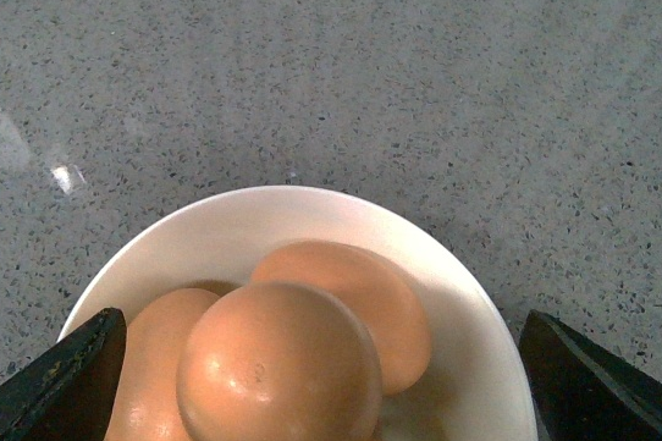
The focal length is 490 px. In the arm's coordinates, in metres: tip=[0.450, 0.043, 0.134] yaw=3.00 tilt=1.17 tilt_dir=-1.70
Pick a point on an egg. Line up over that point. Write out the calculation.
Egg: pixel (279, 375)
Going straight down, the gripper lands at: (313, 325)
Offset right in the picture ~ -0.007 m
Offset up in the picture ~ -0.014 m
Picture right, in the arm's axes = (cos(yaw), sin(yaw)) = (cos(3.00), sin(3.00)) = (-0.990, 0.141)
Picture up, in the arm's axes = (-sin(yaw), cos(yaw)) = (-0.141, -0.990)
Move = offset right * picture right + offset up * picture up = -0.007 * (-0.990, 0.141) + (-0.014) * (-0.141, -0.990) = (0.009, 0.013) m
Target = tip + move = (0.450, 0.043) + (0.009, 0.013) = (0.459, 0.056) m
Length of the move = sqrt(0.009**2 + 0.013**2) = 0.016 m
Lined up to begin with (within 0.02 m)? 0.016 < 0.02, so yes
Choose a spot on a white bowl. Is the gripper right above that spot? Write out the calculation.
White bowl: pixel (216, 240)
Going straight down, the gripper lands at: (313, 325)
Offset right in the picture ~ -0.027 m
Offset up in the picture ~ 0.040 m
Picture right, in the arm's axes = (cos(yaw), sin(yaw)) = (cos(3.00), sin(3.00)) = (-0.990, 0.141)
Picture up, in the arm's axes = (-sin(yaw), cos(yaw)) = (-0.141, -0.990)
Move = offset right * picture right + offset up * picture up = -0.027 * (-0.990, 0.141) + 0.040 * (-0.141, -0.990) = (0.021, -0.043) m
Target = tip + move = (0.450, 0.043) + (0.021, -0.043) = (0.471, 0.000) m
Length of the move = sqrt(0.021**2 + (-0.043)**2) = 0.048 m
Lined up (within 0.02 m)? 0.048 >= 0.02, so no
